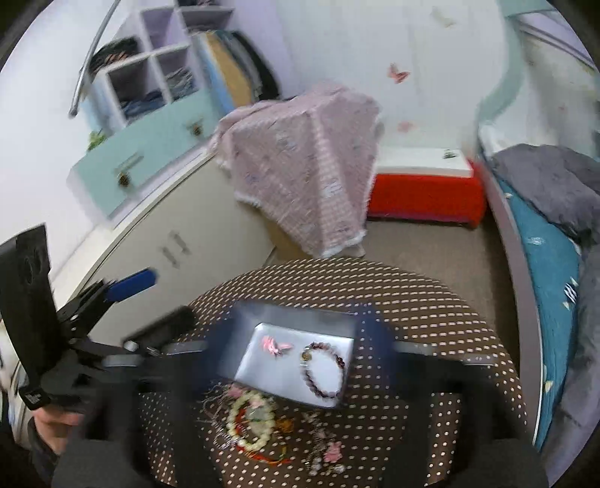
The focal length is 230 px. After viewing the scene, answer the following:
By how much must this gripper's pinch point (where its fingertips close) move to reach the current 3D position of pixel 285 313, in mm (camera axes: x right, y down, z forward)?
(-15, 37, 113)

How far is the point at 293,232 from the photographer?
3.629 ft

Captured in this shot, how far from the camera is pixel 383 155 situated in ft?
4.14

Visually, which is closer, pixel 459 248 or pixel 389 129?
pixel 459 248

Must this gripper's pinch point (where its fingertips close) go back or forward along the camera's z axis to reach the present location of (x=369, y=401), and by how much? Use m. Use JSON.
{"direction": "forward", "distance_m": 0.064}

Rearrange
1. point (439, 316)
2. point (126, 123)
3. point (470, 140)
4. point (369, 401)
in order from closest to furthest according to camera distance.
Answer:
point (369, 401) → point (439, 316) → point (126, 123) → point (470, 140)

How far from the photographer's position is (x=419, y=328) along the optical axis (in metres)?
0.23

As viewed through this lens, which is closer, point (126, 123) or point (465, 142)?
point (126, 123)

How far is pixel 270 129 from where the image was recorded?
2.647ft

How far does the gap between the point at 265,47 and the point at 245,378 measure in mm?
1585

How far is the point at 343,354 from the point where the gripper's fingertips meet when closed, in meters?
0.15

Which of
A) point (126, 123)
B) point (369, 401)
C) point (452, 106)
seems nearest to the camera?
point (369, 401)

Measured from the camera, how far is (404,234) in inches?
50.17

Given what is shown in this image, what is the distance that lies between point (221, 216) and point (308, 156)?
460 mm

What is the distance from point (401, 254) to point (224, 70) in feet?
4.36

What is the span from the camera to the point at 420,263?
1.09 metres

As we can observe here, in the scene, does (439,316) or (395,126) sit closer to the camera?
(439,316)

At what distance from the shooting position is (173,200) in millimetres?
761

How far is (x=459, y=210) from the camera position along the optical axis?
3.527 ft

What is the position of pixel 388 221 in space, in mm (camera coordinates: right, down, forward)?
(565, -146, 1381)

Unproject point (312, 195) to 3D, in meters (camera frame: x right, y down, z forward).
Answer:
(0.056, -0.195, 0.917)

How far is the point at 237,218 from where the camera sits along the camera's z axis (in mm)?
1076

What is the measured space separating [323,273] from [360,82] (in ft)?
4.30

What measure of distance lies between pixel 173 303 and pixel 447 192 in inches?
55.36

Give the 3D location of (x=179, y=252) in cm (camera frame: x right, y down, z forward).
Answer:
(-45.6, 2.9, 80.6)

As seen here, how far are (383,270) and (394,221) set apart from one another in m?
1.18

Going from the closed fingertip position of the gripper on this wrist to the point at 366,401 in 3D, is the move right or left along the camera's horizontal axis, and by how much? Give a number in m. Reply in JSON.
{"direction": "right", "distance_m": 0.070}
